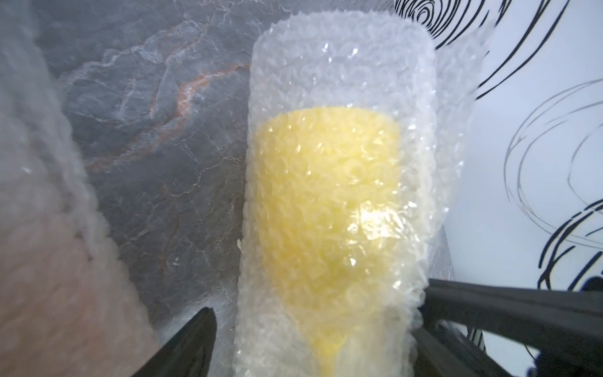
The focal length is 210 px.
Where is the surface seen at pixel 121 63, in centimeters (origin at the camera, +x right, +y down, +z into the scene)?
(-8.5, -5.5, 9.9)

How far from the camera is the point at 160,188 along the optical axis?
0.104 meters

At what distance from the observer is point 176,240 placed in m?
0.106

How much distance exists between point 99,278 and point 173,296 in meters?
0.030

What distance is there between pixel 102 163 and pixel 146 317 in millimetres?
68

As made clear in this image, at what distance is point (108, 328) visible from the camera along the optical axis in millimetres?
88

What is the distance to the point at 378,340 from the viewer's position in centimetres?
8.5

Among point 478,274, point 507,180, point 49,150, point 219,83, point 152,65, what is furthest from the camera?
point 478,274

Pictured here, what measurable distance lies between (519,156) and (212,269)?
0.423m

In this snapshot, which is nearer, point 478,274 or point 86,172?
point 86,172

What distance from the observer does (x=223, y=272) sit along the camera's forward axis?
0.120 metres

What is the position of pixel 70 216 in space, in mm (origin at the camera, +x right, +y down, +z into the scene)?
(-93, 11, 84)

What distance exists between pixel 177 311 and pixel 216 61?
13.2 centimetres

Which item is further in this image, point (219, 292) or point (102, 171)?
point (219, 292)

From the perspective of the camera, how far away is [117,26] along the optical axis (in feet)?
0.326

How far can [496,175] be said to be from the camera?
33.5cm

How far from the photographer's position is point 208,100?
0.124 metres

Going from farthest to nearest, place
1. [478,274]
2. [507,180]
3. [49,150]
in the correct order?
[478,274]
[507,180]
[49,150]

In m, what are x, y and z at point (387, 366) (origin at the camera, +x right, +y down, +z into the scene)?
(0.033, 0.064, 0.081)

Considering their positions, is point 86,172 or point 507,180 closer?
point 86,172

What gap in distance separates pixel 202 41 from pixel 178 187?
8.2 centimetres

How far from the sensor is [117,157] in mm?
95
